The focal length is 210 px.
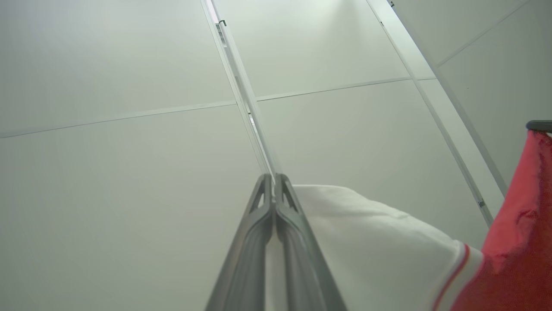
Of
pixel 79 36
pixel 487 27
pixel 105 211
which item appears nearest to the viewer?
pixel 105 211

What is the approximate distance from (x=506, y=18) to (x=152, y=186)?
4.559 ft

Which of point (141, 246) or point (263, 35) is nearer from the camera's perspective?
point (141, 246)

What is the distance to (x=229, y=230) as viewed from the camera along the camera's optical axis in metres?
0.625

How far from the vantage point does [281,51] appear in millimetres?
829

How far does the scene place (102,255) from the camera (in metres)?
0.504

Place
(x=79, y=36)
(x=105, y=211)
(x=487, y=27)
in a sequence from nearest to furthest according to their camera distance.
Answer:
(x=105, y=211), (x=79, y=36), (x=487, y=27)

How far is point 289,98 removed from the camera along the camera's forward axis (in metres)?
0.794

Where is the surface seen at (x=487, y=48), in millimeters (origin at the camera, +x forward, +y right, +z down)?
(825, 875, -483)

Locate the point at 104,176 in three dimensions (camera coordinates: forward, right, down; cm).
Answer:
(55.1, -46.0, 3.0)

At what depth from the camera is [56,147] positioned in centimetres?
52.6

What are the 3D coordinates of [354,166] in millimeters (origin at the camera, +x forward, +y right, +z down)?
(767, 285, 8)

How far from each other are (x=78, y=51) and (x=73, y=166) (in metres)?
0.352

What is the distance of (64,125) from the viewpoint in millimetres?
542

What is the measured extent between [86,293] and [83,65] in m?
0.619

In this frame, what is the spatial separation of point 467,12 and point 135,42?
1.306 meters

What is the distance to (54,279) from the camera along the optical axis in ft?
1.498

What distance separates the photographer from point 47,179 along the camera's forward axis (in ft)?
1.656

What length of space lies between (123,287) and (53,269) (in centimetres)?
16.2

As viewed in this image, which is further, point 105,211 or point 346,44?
point 346,44

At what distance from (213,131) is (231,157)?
0.103 m

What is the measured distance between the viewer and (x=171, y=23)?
71.4 cm
